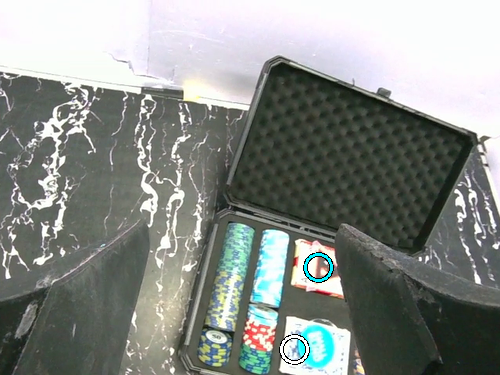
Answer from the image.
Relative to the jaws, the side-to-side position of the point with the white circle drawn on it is 6 cm right.
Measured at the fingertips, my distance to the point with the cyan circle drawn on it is 34 cm.
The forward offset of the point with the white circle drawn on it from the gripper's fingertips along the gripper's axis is 3 cm.
